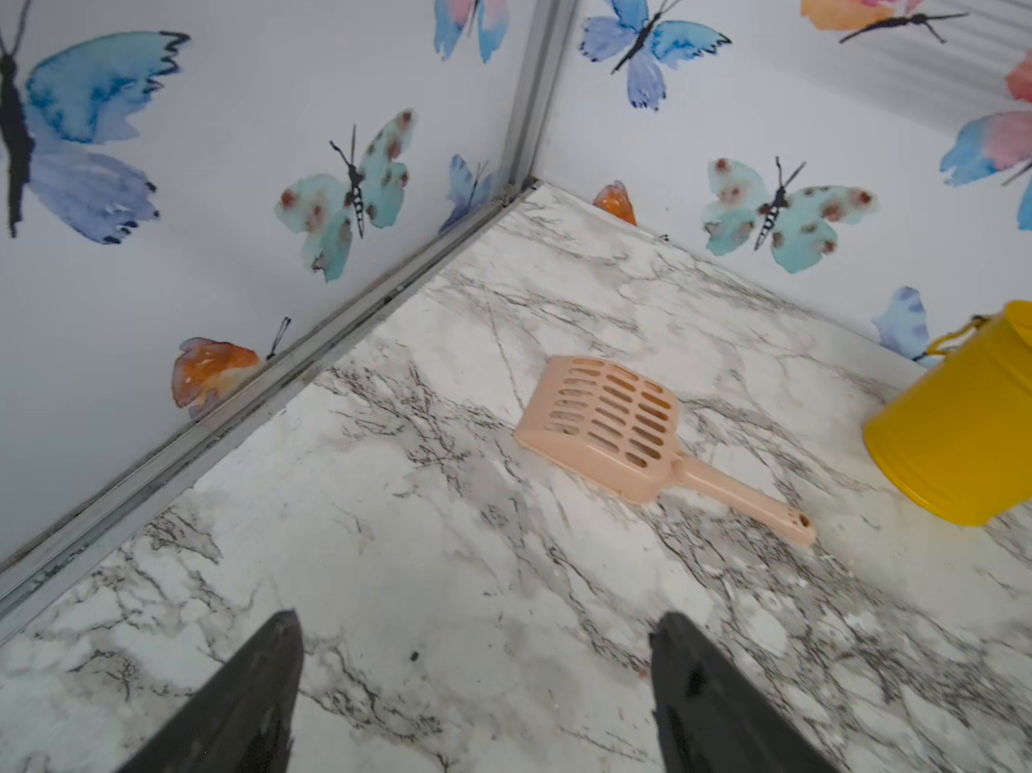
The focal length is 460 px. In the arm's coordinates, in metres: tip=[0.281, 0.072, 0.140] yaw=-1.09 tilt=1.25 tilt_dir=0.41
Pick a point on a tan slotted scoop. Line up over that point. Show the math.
Tan slotted scoop: at (599, 420)
Spot straight below the gripper: (408, 739)
Offset right in the picture: about 0.102 m
Offset up in the picture: about 0.148 m
Picture right, in the arm's axes = (cos(yaw), sin(yaw)) = (cos(-1.09), sin(-1.09)) = (0.462, -0.887)
Picture up, in the arm's axes = (-sin(yaw), cos(yaw)) = (0.887, 0.462)
Move = offset right * picture right + offset up * picture up = 0.102 * (0.462, -0.887) + 0.148 * (0.887, 0.462) = (0.178, -0.022) m
Goal = tip + move = (0.281, 0.072) + (0.178, -0.022) = (0.459, 0.050) m
Distance to move = sqrt(0.178^2 + (-0.022)^2) = 0.179 m
Lined up before moving (within 0.02 m)? 0.179 >= 0.02, so no
